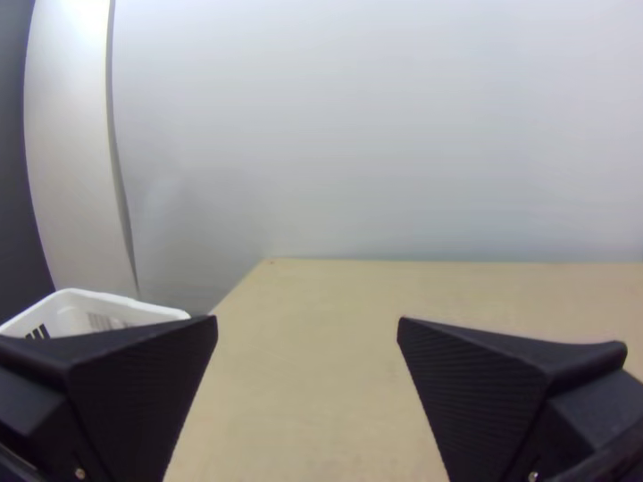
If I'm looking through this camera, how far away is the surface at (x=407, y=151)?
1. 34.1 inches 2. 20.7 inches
2. 20.7 inches
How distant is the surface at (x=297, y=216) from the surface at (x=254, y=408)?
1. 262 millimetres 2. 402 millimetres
2. 402 millimetres
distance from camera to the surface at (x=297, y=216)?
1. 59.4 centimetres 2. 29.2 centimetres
1. 59.4 centimetres
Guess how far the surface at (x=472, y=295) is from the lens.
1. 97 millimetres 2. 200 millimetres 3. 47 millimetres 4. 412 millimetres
4. 412 millimetres
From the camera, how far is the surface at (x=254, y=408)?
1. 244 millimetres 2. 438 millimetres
1. 244 millimetres
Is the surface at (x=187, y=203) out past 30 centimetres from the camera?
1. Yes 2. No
1. Yes
